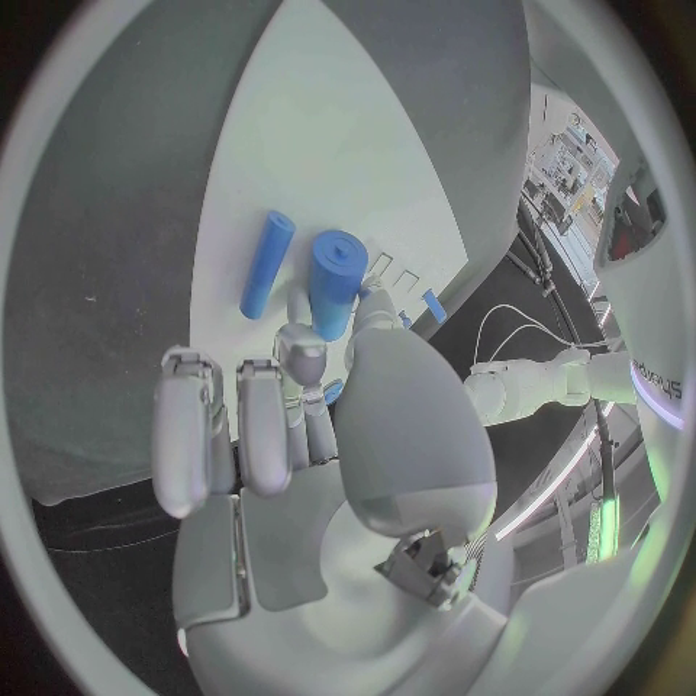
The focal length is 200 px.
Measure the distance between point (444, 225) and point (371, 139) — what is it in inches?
5.51

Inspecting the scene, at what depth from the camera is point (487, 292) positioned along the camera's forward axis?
23.69 inches

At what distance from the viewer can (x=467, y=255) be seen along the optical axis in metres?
0.29

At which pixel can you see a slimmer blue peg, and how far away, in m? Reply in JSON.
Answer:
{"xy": [266, 263], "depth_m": 0.088}

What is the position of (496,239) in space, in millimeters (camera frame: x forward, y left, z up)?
(337, -357, 196)

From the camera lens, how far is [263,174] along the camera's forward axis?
2.73 inches

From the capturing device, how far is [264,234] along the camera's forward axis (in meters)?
0.08

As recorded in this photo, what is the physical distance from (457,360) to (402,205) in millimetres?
703

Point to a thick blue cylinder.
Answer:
(332, 284)

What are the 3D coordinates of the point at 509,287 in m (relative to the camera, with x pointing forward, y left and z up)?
(0.552, -0.628, 0.175)

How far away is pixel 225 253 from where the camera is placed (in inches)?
3.35

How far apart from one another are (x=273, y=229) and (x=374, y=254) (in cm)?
9.7

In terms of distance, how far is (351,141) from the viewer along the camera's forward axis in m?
0.08

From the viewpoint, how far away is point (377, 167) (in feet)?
0.32

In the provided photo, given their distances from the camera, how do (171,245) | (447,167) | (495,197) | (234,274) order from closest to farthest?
(171,245) → (234,274) → (447,167) → (495,197)

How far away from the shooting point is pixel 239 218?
0.08 m

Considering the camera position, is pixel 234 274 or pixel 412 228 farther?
pixel 412 228

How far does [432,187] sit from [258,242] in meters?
0.14

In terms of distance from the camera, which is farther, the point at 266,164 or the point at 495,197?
the point at 495,197
